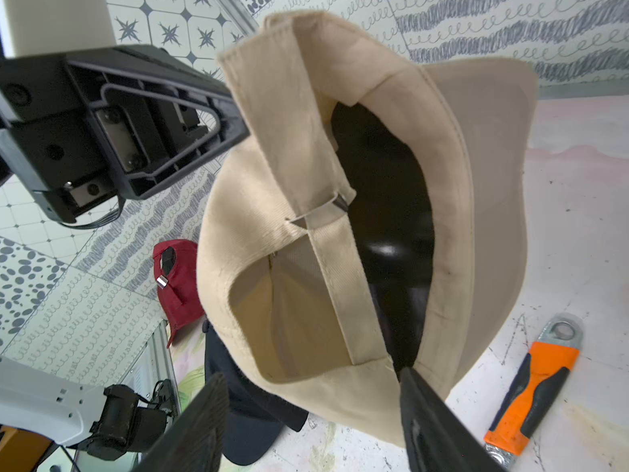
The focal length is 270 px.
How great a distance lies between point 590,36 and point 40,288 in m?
1.021

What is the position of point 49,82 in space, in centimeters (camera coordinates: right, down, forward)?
(-11.2, -6.0, 11.1)

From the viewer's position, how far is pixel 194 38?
0.626 m

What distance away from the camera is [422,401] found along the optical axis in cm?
8.0

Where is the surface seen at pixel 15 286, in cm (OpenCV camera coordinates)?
(-63.9, 10.1, 56.8)

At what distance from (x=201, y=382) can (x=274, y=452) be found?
23.1 cm

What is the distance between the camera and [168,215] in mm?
698

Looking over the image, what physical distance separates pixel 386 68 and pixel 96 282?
806 mm

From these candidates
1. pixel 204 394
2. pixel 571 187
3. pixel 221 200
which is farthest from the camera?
pixel 571 187

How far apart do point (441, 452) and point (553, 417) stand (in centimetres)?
23.7

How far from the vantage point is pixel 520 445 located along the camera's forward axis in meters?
0.221

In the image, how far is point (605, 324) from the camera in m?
0.231

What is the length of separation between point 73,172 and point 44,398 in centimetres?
43.1

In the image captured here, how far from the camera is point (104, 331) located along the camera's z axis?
690 millimetres

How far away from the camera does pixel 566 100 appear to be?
1.115 feet

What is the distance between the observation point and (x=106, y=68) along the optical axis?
0.111 metres

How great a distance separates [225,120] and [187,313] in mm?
524

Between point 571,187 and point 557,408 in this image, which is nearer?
point 557,408

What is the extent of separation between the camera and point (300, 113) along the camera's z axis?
0.268ft

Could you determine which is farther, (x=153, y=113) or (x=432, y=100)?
(x=153, y=113)

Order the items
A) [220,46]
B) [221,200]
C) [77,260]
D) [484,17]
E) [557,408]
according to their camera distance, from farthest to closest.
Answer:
1. [220,46]
2. [77,260]
3. [484,17]
4. [557,408]
5. [221,200]

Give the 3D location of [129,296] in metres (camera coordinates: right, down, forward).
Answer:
(-0.482, 0.147, 0.699)

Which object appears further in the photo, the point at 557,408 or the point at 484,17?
the point at 484,17
